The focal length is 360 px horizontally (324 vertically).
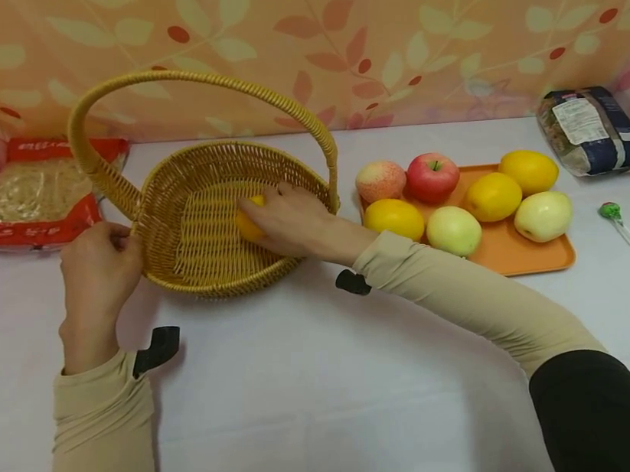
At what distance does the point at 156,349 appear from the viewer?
1.347 feet

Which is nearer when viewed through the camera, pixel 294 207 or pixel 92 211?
pixel 294 207

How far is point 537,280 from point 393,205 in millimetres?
240

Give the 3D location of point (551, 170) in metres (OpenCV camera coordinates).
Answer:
(0.357, -0.111, 0.494)

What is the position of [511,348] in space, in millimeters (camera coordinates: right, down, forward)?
(173, 111, 300)

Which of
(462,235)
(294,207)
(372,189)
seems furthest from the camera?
(372,189)

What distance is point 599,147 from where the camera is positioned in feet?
1.742

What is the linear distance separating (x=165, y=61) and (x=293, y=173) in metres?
0.230

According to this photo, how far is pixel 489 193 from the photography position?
1.580ft

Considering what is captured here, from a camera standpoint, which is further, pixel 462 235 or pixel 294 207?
pixel 462 235

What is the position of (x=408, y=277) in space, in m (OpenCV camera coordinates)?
(0.088, 0.042, 0.327)

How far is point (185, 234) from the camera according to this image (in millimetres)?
552

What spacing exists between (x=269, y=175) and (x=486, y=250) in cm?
35.6

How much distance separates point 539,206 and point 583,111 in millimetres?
263

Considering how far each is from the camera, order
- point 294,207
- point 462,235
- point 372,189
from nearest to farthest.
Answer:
point 294,207 → point 462,235 → point 372,189

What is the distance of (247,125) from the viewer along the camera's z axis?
0.635 meters

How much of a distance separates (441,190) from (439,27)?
10.06 inches

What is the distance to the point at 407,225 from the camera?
46.4 centimetres

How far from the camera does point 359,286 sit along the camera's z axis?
1.291 ft

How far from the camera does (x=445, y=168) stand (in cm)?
50.8

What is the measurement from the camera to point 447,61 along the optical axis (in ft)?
1.751

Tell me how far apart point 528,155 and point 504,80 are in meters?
0.176

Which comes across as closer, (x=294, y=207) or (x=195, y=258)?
(x=294, y=207)
